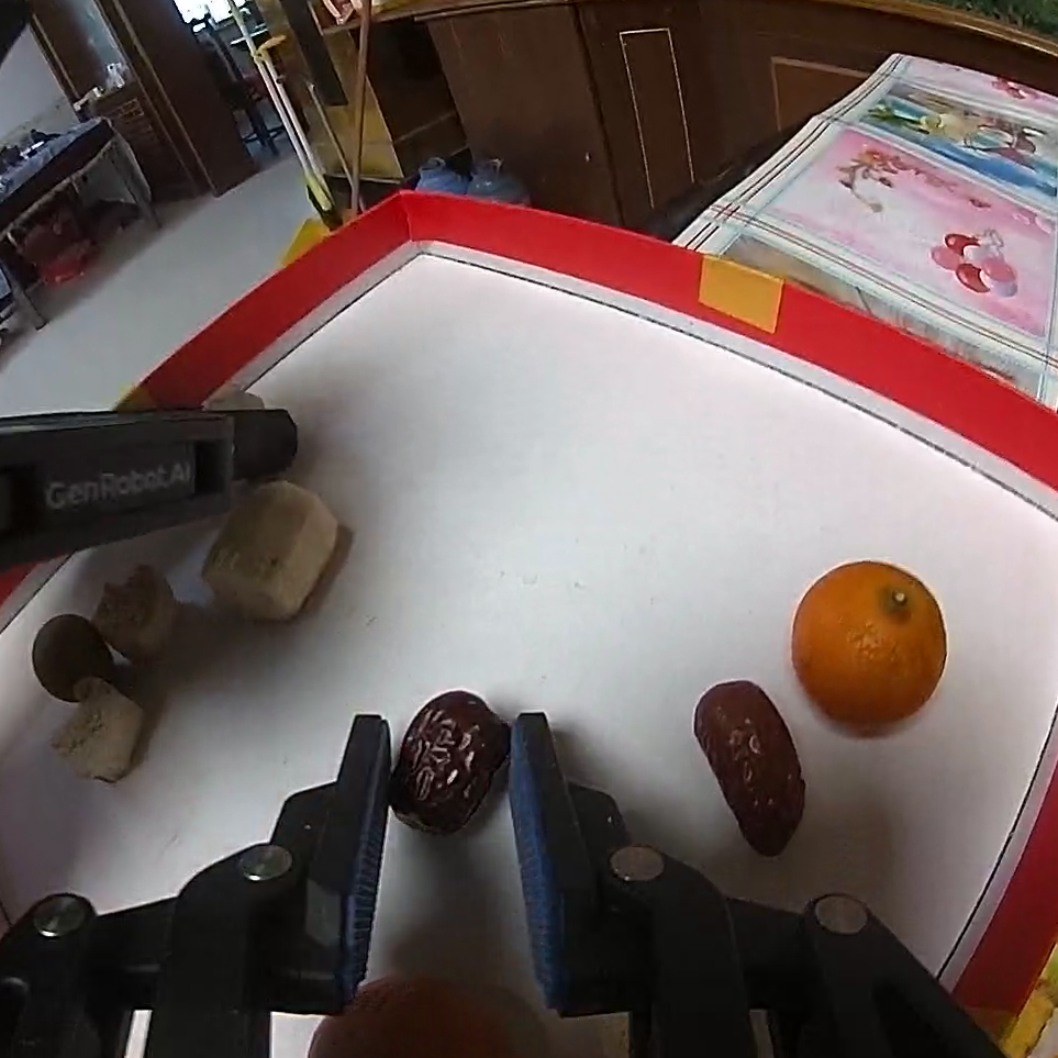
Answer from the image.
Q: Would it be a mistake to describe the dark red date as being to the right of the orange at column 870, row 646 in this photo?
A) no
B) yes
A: B)
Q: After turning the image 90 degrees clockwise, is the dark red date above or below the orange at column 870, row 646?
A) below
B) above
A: B)
